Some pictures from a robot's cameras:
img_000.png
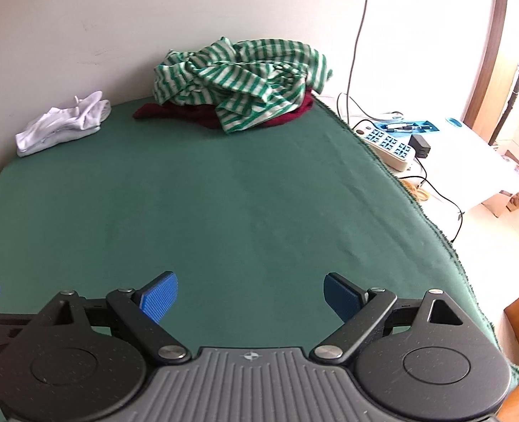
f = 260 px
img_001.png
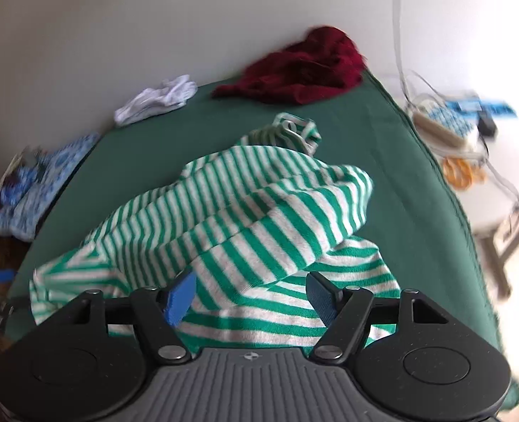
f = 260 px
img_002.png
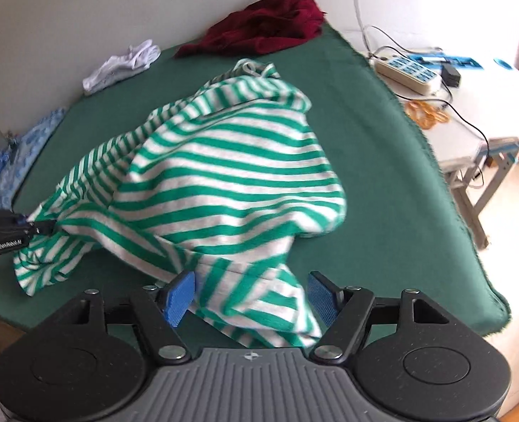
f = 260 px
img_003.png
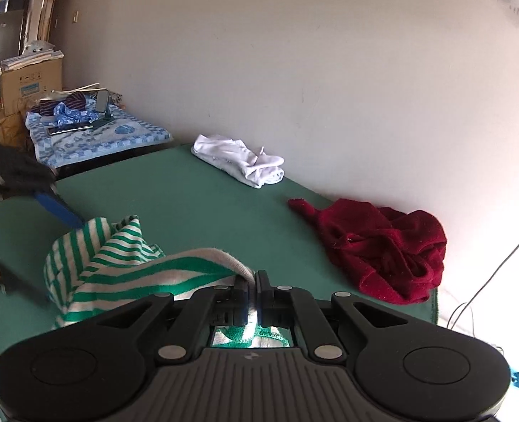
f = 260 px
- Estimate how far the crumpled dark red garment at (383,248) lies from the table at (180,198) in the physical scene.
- 16.6 in
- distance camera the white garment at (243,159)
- 27.0 in
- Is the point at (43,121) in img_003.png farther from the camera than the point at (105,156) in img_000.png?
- Yes
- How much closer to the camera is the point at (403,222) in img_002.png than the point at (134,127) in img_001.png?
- 16.4 in
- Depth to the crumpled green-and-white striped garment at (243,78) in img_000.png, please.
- 17.2 in
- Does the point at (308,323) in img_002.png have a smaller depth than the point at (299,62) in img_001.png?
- Yes
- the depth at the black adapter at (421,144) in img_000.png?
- 23.6 in
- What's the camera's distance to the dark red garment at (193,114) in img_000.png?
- 18.3 in
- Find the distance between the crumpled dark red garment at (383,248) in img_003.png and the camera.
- 18.7 in
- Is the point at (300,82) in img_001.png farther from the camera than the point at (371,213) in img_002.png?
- Yes
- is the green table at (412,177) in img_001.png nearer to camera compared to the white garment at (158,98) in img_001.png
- Yes
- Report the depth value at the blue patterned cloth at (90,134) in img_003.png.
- 28.7 in
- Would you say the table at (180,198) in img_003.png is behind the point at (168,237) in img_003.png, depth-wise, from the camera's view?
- Yes
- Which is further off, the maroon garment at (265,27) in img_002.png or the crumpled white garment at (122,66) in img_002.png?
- The crumpled white garment
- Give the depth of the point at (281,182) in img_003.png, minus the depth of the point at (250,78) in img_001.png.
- 4.6 in
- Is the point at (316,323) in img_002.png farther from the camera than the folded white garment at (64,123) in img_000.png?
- No
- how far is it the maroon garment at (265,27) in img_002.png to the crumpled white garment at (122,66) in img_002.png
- 17.0 in
